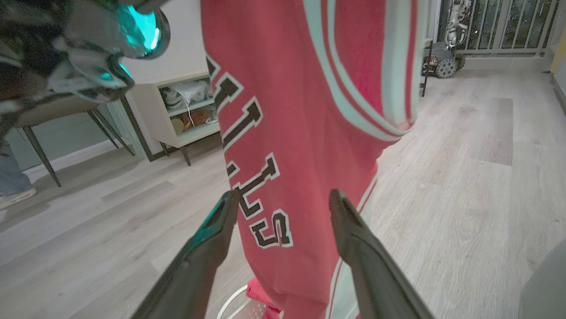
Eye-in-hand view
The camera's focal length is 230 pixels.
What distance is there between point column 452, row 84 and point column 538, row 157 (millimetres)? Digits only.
1655

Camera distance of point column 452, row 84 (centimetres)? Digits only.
236.4

